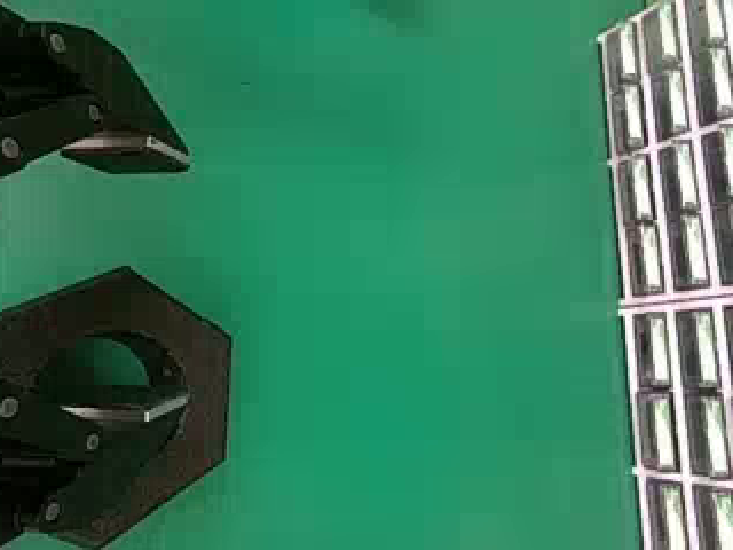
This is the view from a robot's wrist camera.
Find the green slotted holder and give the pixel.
no green slotted holder in this image
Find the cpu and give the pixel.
no cpu visible
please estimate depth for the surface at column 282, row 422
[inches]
10.6
